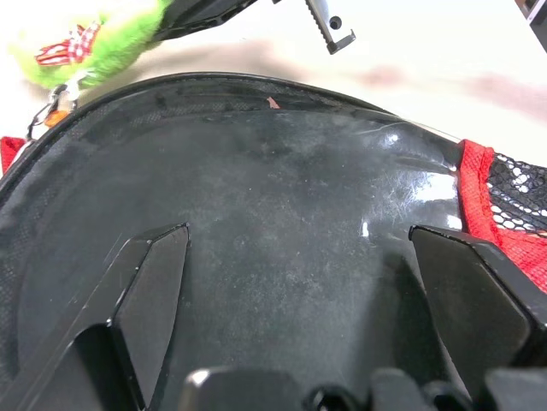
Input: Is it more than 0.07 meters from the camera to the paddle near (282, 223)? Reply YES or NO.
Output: YES
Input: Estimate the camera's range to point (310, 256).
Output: 0.111 meters
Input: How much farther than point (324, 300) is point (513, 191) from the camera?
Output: 0.022 meters
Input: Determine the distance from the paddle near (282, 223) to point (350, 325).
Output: 0.040 meters
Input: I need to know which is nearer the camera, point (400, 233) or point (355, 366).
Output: point (355, 366)
